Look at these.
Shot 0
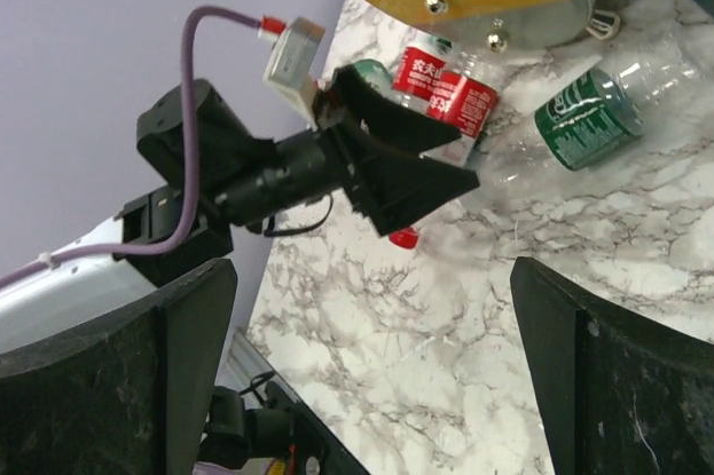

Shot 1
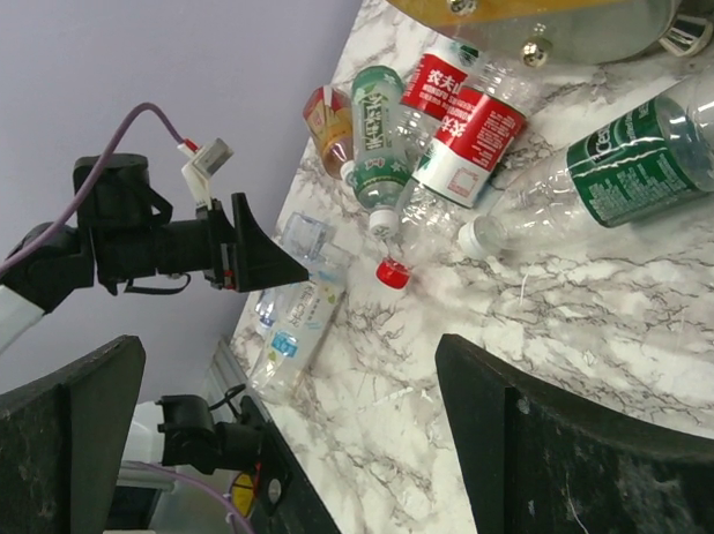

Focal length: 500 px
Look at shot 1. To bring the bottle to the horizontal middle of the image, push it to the left.
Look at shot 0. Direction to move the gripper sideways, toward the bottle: right.
